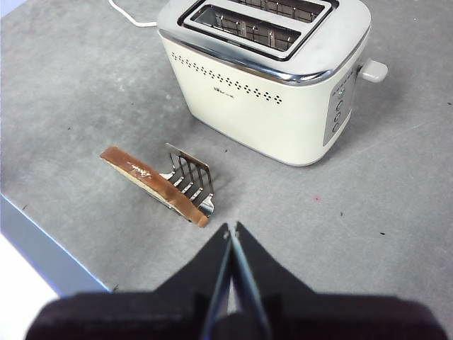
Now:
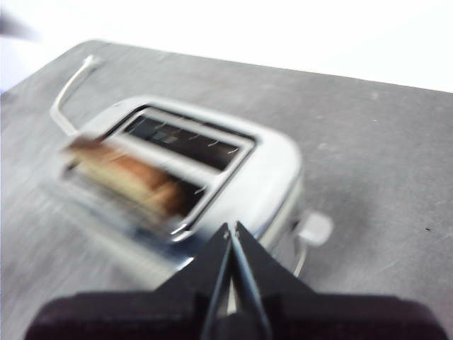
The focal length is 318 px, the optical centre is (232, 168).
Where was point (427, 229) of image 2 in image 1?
[448, 103]
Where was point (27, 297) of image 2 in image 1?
[122, 141]
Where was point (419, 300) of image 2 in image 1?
[435, 149]
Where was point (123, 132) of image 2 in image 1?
out of view
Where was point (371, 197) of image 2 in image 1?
[406, 79]
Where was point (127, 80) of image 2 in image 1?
out of view
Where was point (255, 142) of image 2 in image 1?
[336, 3]
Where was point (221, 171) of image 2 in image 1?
[310, 21]
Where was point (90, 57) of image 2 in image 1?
out of view
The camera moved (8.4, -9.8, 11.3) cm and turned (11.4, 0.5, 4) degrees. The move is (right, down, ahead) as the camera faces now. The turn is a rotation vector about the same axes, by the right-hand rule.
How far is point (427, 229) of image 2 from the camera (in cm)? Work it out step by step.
Same point in image 1: (448, 103)
Lens distortion: small
Without the rotation = (448, 103) rotated by (-11.4, -0.5, -4) degrees = (436, 153)
Parallax in y = 153 − 229 = -76 px
Pixels from centre = 153 − 168 = -15 px
Depth = (focal length × move down − pixels from centre × move ahead) ÷ parallax = (318 × (-9.8) − (-15) × 11.3) ÷ (-76) = (-3116.4 − (-169.5)) ÷ (-76) = -2946.9 ÷ (-76) = 38.8 cm
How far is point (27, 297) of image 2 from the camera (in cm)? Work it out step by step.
Same point in image 1: (122, 141)
Lens distortion: small
Without the rotation = (122, 141) rotated by (-11.4, -0.5, -4) degrees = (119, 212)
Parallax in x = 119 − 27 = 92 px
Pixels from centre = 119 − 232 = -113 px
Depth = (focal length × move right − pixels from centre × move ahead) ÷ parallax = (318 × 8.4 − (-113) × 11.3) ÷ 92 = (2671.2 − (-1276.9)) ÷ 92 = 3948.1 ÷ 92 = 42.9 cm
